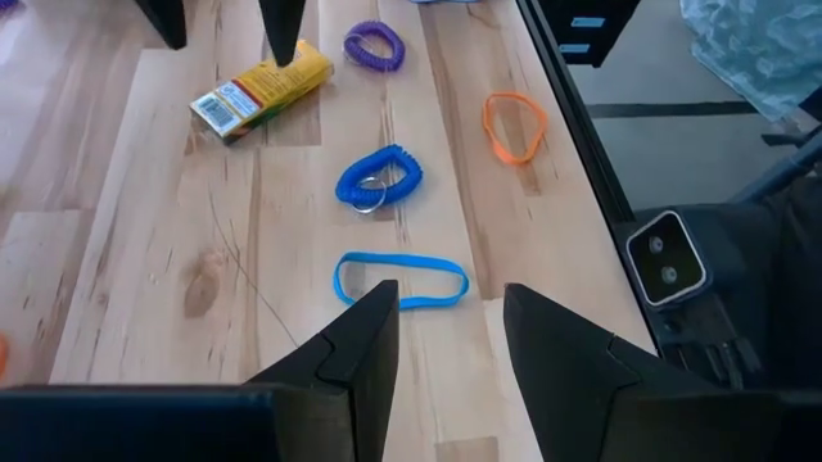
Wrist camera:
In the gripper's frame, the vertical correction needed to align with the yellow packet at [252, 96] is 4.7 centimeters up.
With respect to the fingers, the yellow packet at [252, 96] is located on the left.
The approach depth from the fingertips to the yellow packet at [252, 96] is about 19.9 centimeters.
